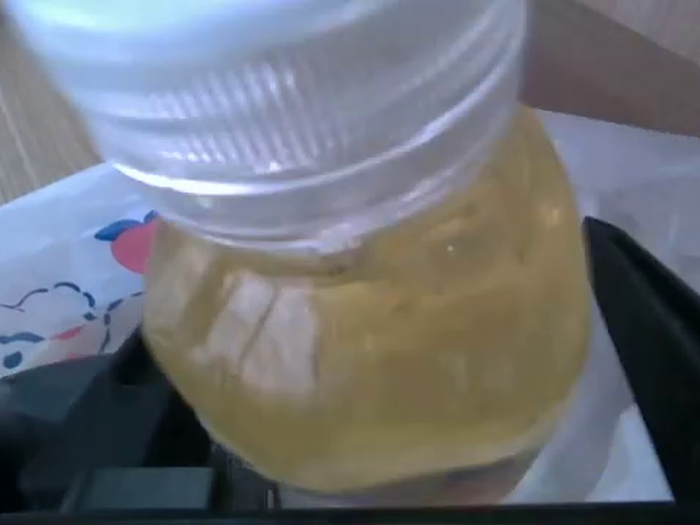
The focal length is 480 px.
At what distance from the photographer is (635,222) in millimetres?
161

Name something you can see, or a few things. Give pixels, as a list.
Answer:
- bottle (375,336)

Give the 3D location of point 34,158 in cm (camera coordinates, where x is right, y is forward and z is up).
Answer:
(-18.1, 28.2, 6.0)

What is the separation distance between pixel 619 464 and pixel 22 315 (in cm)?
19.2

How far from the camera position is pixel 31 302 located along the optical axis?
164 millimetres

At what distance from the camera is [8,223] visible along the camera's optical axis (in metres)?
0.158

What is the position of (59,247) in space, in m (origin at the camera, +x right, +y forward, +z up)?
(-0.097, 0.164, 0.005)

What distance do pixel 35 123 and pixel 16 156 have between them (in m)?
0.028

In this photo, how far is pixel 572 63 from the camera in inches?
10.76

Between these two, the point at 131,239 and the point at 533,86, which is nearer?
the point at 131,239

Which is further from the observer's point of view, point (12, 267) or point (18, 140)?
point (18, 140)

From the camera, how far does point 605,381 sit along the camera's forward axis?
0.151 metres

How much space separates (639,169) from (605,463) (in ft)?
0.299

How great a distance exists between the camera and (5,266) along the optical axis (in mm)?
157

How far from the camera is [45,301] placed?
166mm

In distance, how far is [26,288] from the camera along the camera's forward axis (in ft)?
0.529
